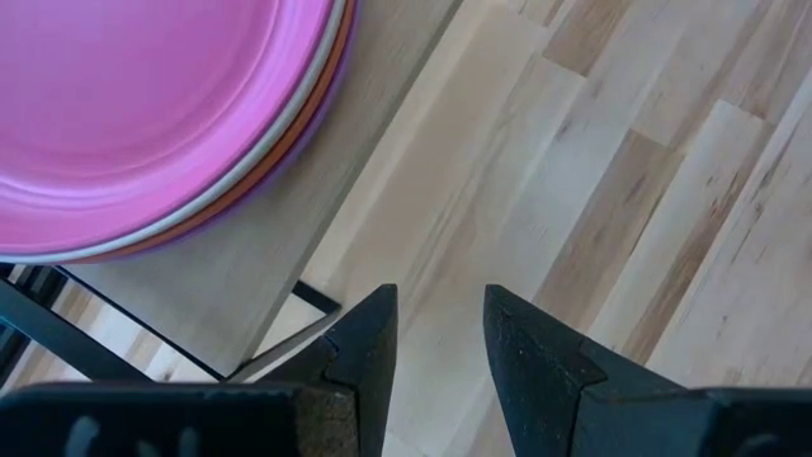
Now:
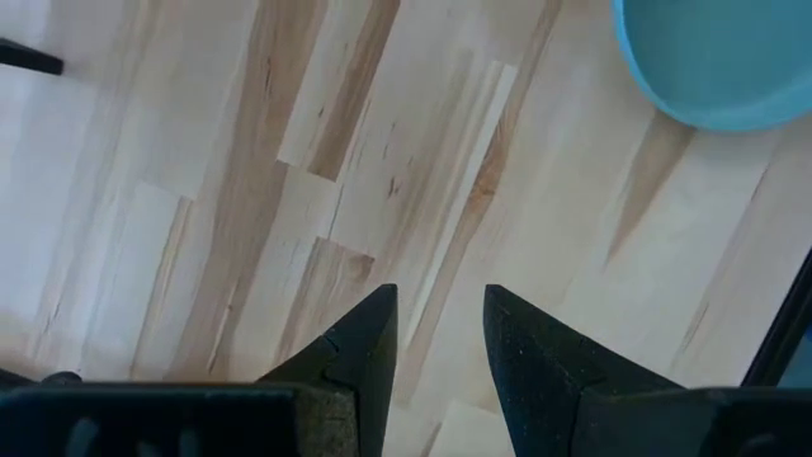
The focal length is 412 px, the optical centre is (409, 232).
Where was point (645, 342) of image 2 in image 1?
out of view
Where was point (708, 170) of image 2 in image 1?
out of view
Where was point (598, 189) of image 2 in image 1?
out of view
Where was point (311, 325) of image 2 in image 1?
out of view
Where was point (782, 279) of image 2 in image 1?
out of view
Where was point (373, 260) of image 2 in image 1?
out of view
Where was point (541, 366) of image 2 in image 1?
on the gripper
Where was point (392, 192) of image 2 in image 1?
out of view
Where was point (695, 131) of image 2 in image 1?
out of view
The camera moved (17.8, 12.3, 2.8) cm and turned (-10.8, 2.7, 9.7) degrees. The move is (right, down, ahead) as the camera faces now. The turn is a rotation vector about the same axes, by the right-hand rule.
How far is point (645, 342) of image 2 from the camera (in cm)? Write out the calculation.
Same point in image 1: out of view, so can't triangulate
Depth by eye ≈ 28.6 cm
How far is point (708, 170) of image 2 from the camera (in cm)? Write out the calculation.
Same point in image 1: out of view, so can't triangulate
Depth by eye ≈ 27.1 cm
